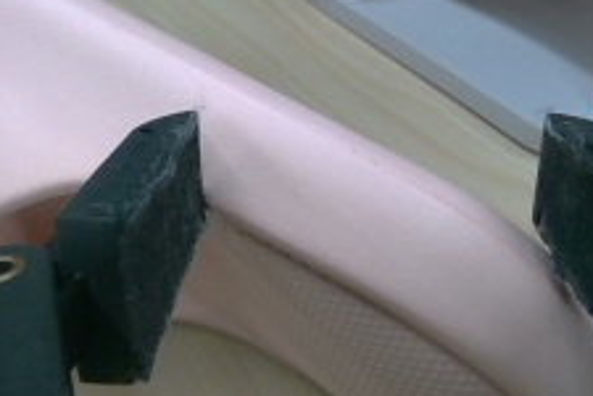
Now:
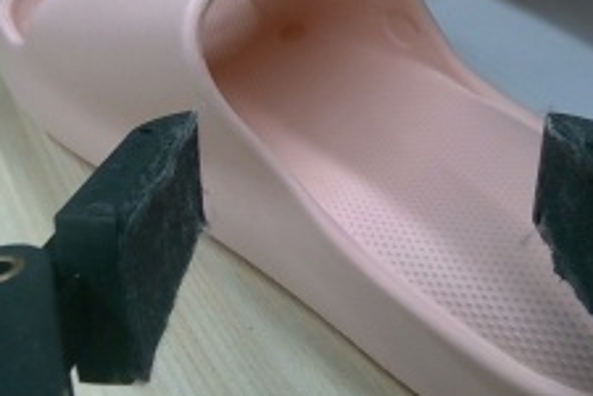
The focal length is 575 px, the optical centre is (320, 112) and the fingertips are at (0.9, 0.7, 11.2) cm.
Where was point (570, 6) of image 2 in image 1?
[511, 6]
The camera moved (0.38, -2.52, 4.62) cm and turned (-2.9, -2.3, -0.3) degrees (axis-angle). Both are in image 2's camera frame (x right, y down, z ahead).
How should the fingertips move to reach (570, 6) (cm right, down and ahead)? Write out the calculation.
Same point in image 1: (511, 6)
Lens distortion: small
Corrected for the turn = (511, 6) rotated by (2.9, 2.3, 0.3) degrees = (540, -25)
Parallax in y = -25 - 6 = -31 px
Pixels from centre = -25 - 112 = -137 px
Depth = (focal length * move down - pixels from centre * move ahead) / parallax = (575 * (-2.52) - (-137) * 4.62) / (-31) = (-1449 - (-632.94)) / (-31) = -816.06 / (-31) = 26.3 cm
Right of the camera = (x - centre x) * depth / focal length = (570 - 320) * 26.3 / 575 = 11.4 cm
Down from the camera = (y - centre y) * depth / focal length = (6 - 112) * 26.3 / 575 = -4.8 cm
Offset = (right, down, depth) - fingertips = (11.4, -4.8, 26.3) - (0.9, 0.7, 11.2) = (10.5, -5.5, 15.1) cm
Between the fingers? no
